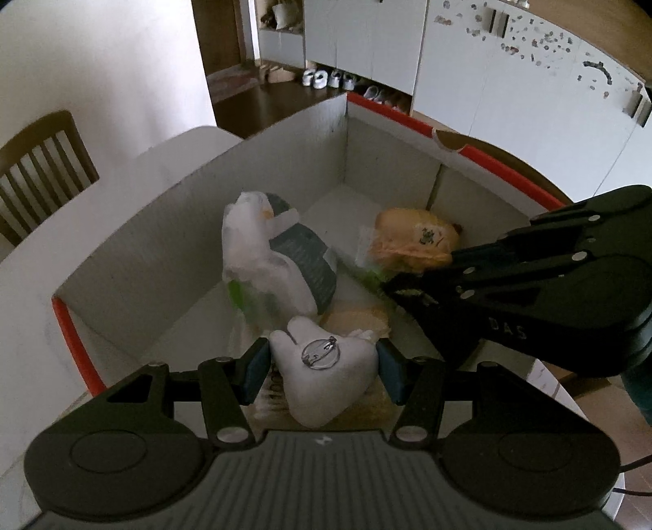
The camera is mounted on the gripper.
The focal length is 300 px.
distance from camera to the point at (118, 409) ... 6.1 centimeters
straight-line distance the point at (306, 118) to the point at (236, 49) ... 297.5 centimeters
the point at (74, 328) camera depth ... 12.7 centimeters
camera-to-point at (236, 49) distance ... 227.0 centimeters
